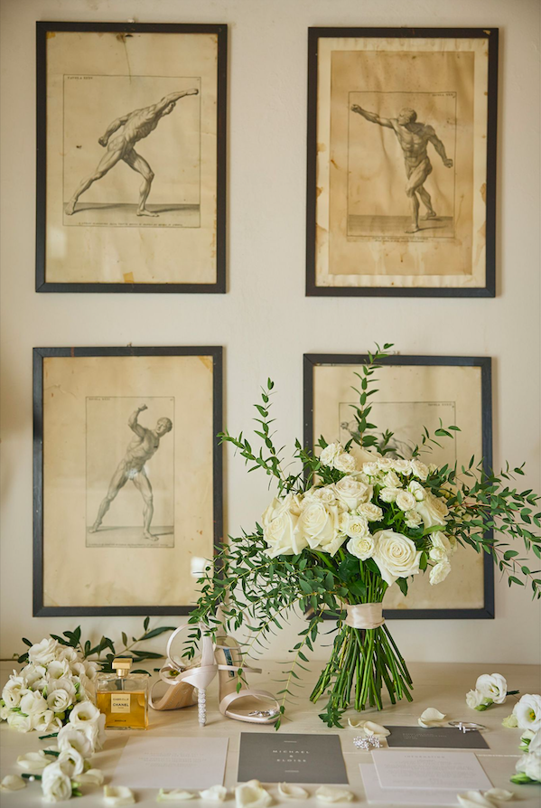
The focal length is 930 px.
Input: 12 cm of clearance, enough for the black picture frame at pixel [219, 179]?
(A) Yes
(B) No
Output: B
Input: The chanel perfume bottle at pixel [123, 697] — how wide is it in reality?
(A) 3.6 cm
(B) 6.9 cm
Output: B
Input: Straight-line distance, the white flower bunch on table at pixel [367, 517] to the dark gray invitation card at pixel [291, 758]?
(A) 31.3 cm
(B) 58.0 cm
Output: A
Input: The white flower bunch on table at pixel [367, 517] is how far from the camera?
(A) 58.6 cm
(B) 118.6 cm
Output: B
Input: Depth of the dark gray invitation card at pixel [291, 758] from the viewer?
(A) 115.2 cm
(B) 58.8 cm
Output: A
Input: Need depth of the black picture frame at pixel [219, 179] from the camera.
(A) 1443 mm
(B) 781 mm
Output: A
